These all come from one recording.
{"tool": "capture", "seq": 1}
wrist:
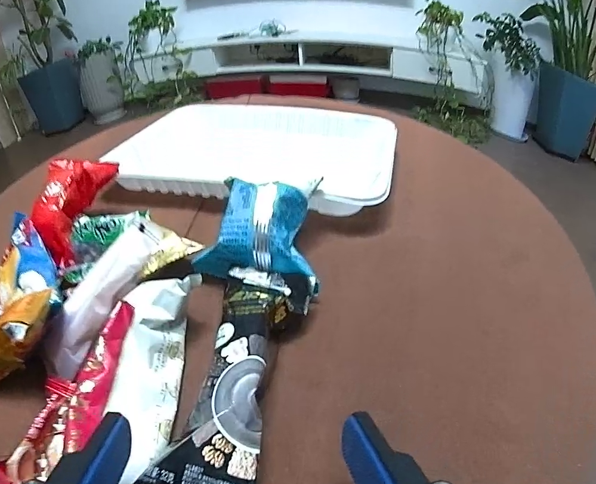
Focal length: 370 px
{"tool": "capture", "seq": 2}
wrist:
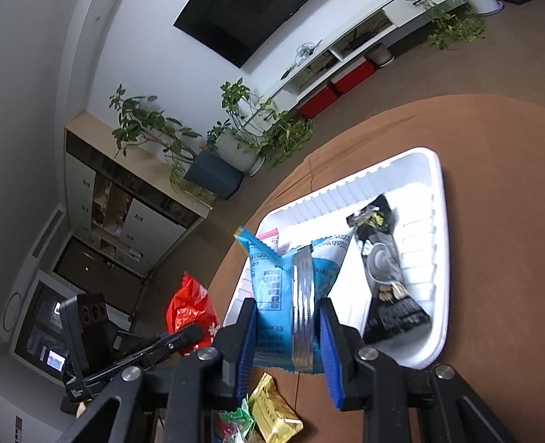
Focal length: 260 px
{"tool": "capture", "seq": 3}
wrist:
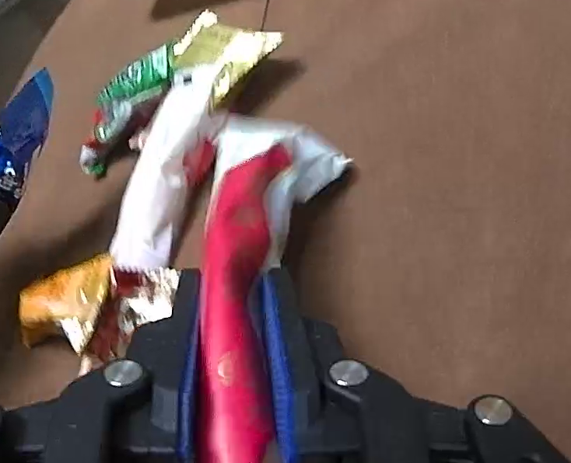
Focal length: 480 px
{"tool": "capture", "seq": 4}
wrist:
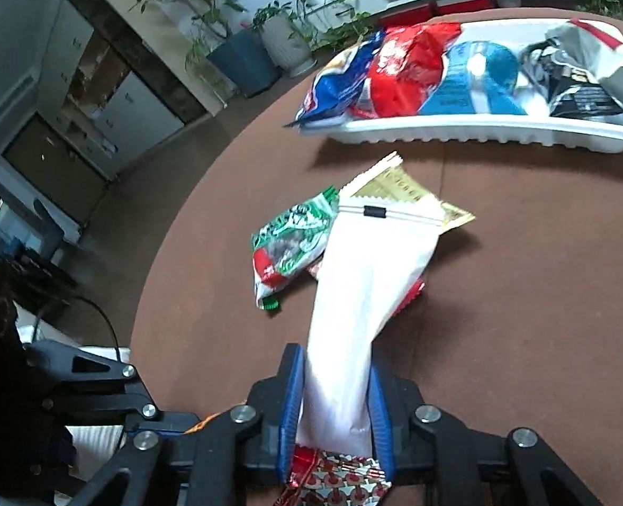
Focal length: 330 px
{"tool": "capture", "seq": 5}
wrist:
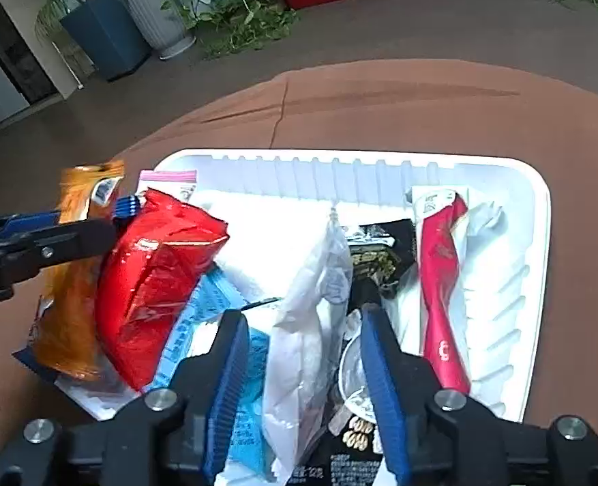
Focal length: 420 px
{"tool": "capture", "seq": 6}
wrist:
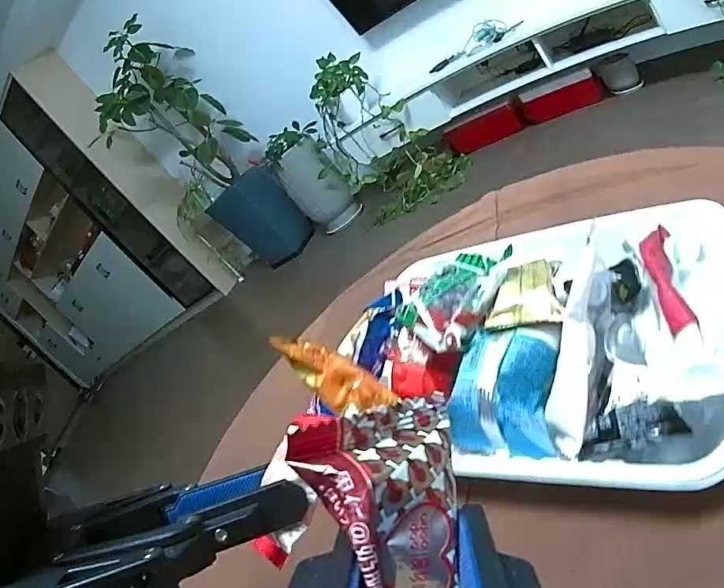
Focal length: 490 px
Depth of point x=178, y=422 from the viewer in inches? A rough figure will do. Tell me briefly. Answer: Maybe 81 inches.
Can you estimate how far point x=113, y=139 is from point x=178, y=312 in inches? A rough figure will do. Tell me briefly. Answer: About 52 inches.
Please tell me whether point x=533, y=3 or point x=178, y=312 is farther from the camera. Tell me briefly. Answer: Point x=178, y=312, I'd say.
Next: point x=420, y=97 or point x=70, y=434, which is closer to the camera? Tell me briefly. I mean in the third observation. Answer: Should be point x=70, y=434.
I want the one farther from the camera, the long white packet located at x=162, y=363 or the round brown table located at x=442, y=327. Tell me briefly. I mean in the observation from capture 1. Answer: The round brown table.
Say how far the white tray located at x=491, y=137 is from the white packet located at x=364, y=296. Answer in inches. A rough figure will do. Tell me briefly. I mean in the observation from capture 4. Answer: About 6 inches.
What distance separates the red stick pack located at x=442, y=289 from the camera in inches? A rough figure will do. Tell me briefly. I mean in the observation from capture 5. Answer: I'd estimate 5 inches.
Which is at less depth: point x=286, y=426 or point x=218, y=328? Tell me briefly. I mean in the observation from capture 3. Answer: That would be point x=286, y=426.
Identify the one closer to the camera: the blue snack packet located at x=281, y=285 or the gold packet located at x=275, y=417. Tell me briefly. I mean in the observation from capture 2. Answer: Should be the blue snack packet.
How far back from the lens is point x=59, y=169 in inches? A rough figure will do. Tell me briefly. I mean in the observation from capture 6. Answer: Roughly 105 inches from the viewpoint.
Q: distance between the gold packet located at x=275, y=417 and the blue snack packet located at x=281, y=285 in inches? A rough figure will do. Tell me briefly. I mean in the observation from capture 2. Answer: I get 6 inches.
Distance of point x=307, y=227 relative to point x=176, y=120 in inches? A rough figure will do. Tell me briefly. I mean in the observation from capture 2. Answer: I'd say 90 inches.
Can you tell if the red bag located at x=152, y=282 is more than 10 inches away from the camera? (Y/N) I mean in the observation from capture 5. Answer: N
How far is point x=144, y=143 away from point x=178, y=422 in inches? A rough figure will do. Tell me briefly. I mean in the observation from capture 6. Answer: Around 66 inches.
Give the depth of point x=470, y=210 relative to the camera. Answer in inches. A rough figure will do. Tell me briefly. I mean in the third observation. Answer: Close to 6 inches.
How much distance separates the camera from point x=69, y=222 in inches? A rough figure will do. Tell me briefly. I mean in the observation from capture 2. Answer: Approximately 147 inches.
